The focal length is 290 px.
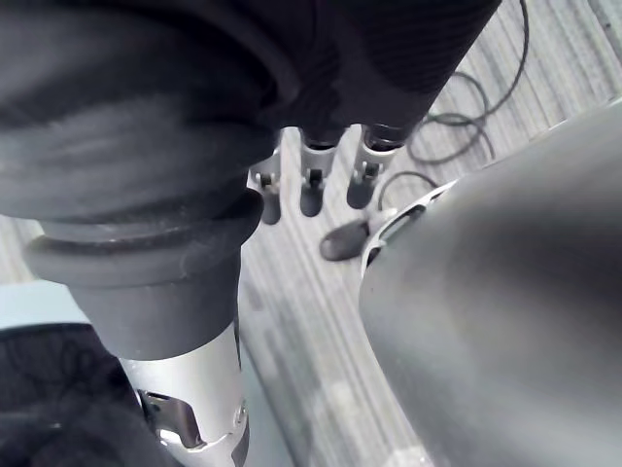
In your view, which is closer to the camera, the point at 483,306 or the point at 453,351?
the point at 483,306

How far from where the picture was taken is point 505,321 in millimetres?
82

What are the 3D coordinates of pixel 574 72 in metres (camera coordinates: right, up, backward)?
(0.501, 0.320, -0.530)

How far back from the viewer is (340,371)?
25.22 inches

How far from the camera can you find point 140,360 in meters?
0.061

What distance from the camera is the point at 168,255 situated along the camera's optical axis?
2.11 inches

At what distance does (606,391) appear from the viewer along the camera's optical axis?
7.6 centimetres

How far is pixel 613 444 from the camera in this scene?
0.243 feet

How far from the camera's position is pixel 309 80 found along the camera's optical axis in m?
0.065

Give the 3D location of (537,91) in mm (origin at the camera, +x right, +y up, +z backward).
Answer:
(440, 290, -547)

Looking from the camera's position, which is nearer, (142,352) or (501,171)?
(142,352)

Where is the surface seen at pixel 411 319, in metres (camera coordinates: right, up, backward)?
(0.041, -0.027, -0.111)

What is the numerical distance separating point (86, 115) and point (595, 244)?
106 mm

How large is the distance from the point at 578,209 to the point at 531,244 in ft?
0.042

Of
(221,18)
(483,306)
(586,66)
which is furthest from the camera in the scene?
(586,66)

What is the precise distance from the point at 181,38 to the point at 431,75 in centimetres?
6.4

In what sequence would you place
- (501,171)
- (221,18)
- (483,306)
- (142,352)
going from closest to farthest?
(221,18)
(142,352)
(483,306)
(501,171)

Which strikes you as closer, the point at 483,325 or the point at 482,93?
the point at 483,325

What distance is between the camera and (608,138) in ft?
0.254

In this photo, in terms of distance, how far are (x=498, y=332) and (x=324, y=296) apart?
54.2cm

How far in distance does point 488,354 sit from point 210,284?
0.101 metres

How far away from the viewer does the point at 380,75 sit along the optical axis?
7.1cm

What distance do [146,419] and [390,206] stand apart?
0.596 m
